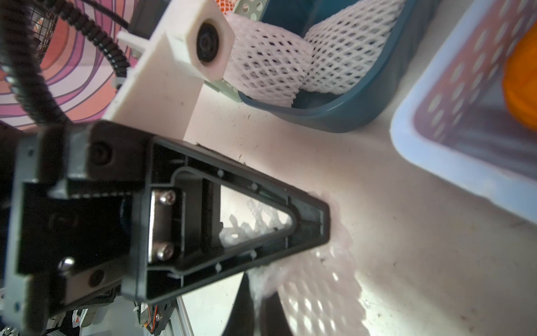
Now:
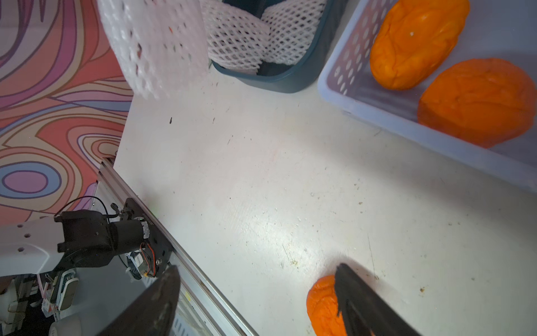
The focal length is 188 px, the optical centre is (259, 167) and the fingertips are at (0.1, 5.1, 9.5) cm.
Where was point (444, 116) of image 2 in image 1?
out of view
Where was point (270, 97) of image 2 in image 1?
[311, 136]
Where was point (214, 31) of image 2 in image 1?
[237, 53]
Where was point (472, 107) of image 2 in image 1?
out of view
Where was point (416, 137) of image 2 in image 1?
out of view
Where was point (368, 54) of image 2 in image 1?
[497, 72]
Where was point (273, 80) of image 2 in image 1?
[309, 113]
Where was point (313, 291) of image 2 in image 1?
out of view
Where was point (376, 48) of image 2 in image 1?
[530, 58]
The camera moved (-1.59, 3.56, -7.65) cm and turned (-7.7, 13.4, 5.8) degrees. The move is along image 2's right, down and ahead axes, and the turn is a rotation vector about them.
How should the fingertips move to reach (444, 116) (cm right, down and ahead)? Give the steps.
Match in image 1: out of view, so can't triangulate
Depth: about 14.3 cm
Right of the camera: about 14.1 cm
Down from the camera: about -3.7 cm
From the fingertips = (right, down, depth) - fingertips = (14.1, -3.7, 14.3) - (0.1, 5.1, 9.5) = (14.0, -8.8, 4.8) cm
Between the fingers? no
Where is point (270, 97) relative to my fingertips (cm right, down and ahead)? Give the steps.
Match in image 1: (311, 136)
Lens distortion: small, but non-square pixels can throw off triangulation
Depth: about 29.5 cm
Right of the camera: about 1.7 cm
Down from the camera: about -10.3 cm
From the fingertips = (right, down, depth) - fingertips = (1.7, -10.3, 29.5) - (0.1, 5.1, 9.5) = (1.6, -15.4, 20.0) cm
Between the fingers? no
